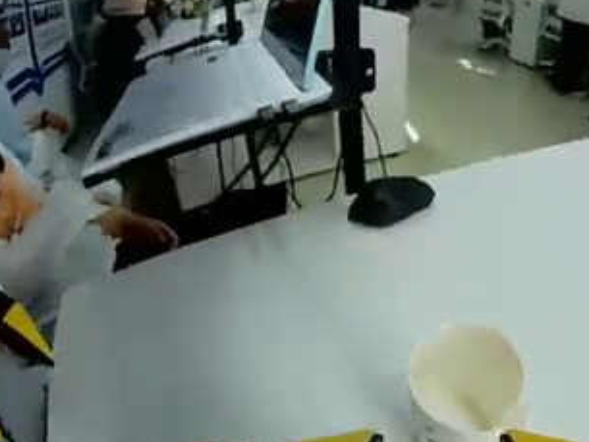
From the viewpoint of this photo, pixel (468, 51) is 373 cm away.
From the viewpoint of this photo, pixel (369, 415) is 27 cm away.
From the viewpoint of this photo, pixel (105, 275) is 46 cm away.
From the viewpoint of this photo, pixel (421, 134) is 223 cm away.
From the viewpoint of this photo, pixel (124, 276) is 45 cm away.
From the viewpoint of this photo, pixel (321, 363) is 31 cm away.
